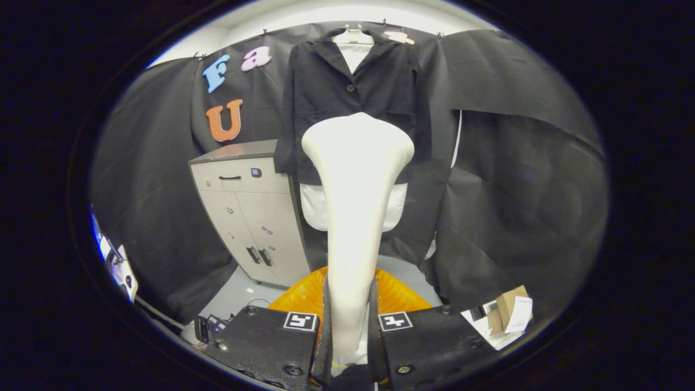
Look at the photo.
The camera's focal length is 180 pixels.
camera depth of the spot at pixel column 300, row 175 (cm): 49.7
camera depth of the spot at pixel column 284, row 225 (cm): 64.4
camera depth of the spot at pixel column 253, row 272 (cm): 88.6
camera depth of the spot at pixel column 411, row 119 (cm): 42.1
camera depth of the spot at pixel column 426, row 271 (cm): 108.0
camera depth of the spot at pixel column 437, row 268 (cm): 96.2
